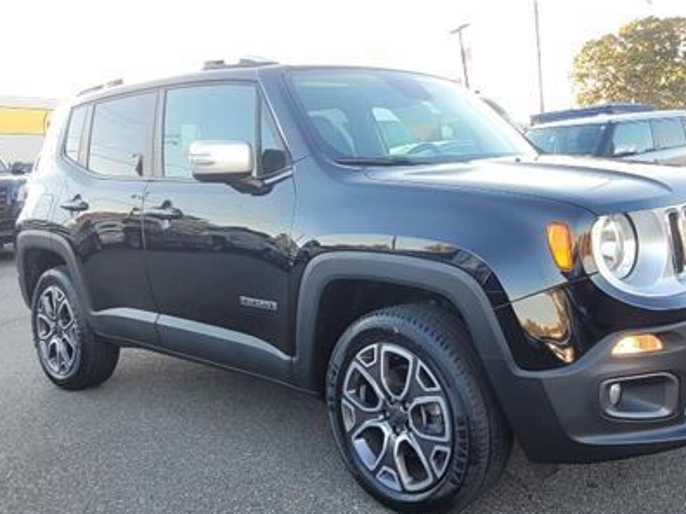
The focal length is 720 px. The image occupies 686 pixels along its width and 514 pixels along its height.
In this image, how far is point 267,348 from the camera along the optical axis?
10.4ft

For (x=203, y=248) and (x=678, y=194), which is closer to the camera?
(x=678, y=194)

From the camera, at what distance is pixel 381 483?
2809 millimetres

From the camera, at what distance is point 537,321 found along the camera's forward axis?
2253 millimetres

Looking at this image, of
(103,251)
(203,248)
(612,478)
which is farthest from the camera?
(103,251)

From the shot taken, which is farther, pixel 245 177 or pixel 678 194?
pixel 245 177

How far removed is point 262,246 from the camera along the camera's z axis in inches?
122

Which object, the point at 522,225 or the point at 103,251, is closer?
the point at 522,225

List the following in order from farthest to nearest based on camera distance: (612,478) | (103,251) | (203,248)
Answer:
1. (103,251)
2. (203,248)
3. (612,478)

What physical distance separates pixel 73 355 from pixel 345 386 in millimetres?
2291

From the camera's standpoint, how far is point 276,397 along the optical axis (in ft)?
13.8

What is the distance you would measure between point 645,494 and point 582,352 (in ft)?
2.84

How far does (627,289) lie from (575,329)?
0.22m

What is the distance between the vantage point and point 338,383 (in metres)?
2.90

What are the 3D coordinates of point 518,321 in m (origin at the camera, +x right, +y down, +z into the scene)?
(0.56, 0.20, 2.28)

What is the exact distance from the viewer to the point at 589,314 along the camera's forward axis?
7.24 ft

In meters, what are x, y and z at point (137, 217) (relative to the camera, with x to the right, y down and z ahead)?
(-1.02, -0.21, 3.76)

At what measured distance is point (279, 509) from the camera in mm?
2949

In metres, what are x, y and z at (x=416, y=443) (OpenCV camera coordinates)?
(0.27, 0.68, 2.66)

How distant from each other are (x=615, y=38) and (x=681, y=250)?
36143 mm

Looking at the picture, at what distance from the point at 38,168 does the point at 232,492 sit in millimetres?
2720

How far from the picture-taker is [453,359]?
8.11 feet
